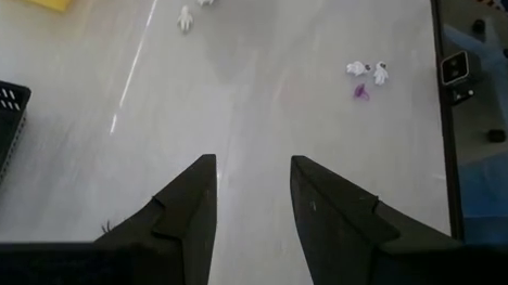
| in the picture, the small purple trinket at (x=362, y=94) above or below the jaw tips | above |
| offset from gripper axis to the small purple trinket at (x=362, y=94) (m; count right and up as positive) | [0.19, -0.09] |
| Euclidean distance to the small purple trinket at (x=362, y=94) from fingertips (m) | 0.43 |
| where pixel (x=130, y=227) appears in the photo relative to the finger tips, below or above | below |
